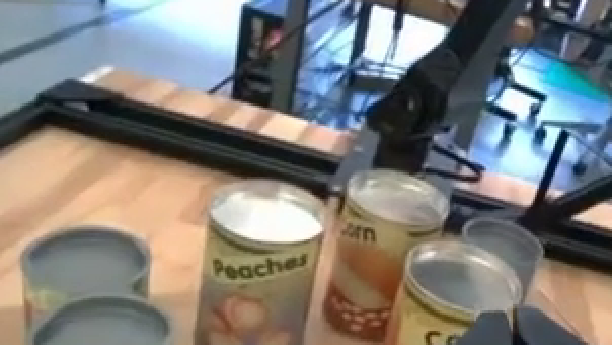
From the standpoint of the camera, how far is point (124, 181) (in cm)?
67.6

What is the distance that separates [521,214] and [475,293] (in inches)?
13.80

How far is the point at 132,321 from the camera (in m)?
0.358

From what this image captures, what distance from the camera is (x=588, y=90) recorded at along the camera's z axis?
3.738 m

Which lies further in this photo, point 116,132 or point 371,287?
point 116,132

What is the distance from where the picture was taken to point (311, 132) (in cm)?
85.8

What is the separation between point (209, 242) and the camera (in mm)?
379

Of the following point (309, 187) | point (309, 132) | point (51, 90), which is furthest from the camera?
point (309, 132)

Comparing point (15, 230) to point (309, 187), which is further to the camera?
point (309, 187)

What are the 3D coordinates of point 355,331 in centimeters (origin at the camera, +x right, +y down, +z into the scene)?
(3.4, 10.7, 44.1)

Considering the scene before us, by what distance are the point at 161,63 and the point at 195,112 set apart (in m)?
2.655

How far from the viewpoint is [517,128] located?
3.457 metres

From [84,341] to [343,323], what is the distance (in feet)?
0.549

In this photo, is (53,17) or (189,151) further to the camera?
(53,17)

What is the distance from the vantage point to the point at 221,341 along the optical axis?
15.63 inches

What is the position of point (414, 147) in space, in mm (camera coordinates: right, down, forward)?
(112, -26, 670)

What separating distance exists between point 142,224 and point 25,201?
0.098 meters

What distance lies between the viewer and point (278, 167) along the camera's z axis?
724 millimetres

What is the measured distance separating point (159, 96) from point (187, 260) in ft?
1.133

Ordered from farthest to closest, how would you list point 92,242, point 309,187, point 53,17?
point 53,17, point 309,187, point 92,242

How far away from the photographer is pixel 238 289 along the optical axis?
37.5cm

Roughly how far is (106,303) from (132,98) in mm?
515

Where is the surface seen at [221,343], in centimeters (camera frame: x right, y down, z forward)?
(-4.8, 10.1, 39.8)
